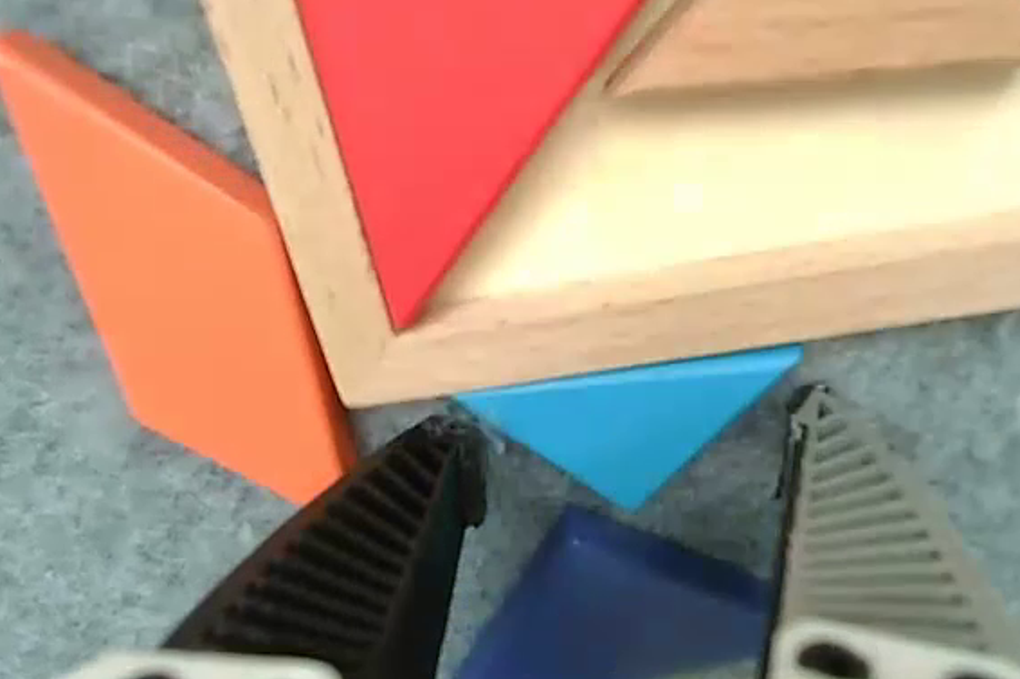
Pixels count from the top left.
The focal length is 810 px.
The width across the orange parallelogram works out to 0.03 m.
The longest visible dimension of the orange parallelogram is 0.06 m.
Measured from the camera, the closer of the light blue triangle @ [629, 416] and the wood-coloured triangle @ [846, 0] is the wood-coloured triangle.
